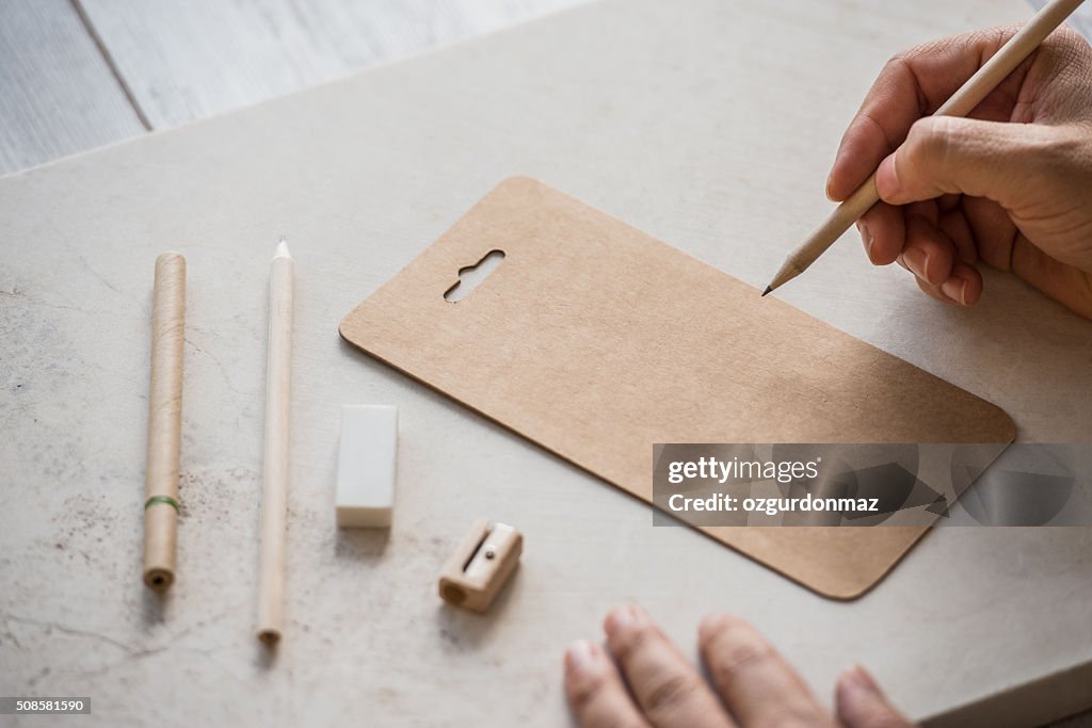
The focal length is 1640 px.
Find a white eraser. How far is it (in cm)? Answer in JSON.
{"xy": [367, 465], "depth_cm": 48.1}
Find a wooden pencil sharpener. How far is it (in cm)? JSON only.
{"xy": [481, 565], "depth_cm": 46.1}
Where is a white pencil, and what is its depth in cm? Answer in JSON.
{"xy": [277, 448], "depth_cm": 48.6}
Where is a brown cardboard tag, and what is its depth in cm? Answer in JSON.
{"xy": [656, 364], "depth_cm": 51.3}
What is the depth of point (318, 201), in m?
0.56
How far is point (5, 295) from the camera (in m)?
0.53
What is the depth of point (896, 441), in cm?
49.9
